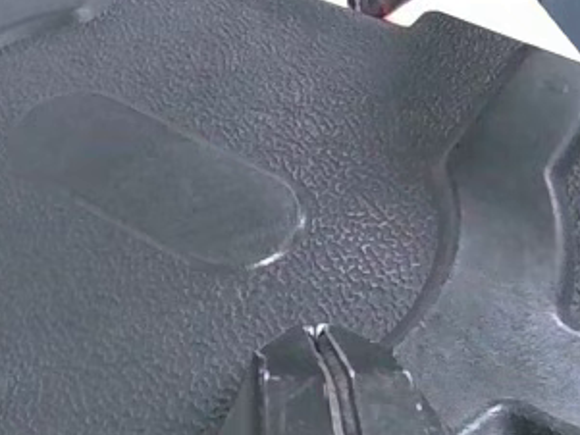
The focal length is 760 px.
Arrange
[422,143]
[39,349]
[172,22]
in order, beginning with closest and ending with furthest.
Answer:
1. [39,349]
2. [422,143]
3. [172,22]

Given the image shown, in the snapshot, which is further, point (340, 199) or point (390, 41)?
point (390, 41)

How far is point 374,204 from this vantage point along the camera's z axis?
0.131 meters

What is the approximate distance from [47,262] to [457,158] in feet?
0.240

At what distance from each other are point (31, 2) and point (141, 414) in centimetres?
11.3

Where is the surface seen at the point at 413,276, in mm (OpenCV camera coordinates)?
(19, 9, 120)

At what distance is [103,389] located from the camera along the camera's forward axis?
0.109 meters

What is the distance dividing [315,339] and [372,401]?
0.020 metres

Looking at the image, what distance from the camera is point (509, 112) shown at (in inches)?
5.64

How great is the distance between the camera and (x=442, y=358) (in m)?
0.109

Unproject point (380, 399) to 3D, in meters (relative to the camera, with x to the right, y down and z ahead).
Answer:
(0.010, 0.021, 0.085)

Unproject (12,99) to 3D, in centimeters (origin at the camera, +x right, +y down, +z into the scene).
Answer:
(-5.7, -2.4, 15.6)

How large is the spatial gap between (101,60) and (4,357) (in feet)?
0.241

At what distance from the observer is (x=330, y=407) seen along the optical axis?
82 mm

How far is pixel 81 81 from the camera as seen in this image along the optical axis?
0.159m

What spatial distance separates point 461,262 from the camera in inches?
4.75

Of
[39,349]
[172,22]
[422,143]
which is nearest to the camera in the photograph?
[39,349]

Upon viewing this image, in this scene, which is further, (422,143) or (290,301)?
(422,143)

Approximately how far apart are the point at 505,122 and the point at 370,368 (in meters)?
0.067

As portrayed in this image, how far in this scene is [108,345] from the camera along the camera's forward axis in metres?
0.114

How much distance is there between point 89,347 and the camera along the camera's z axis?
11.4 centimetres

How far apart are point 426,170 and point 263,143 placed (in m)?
0.030

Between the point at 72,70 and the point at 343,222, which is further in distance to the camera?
the point at 72,70
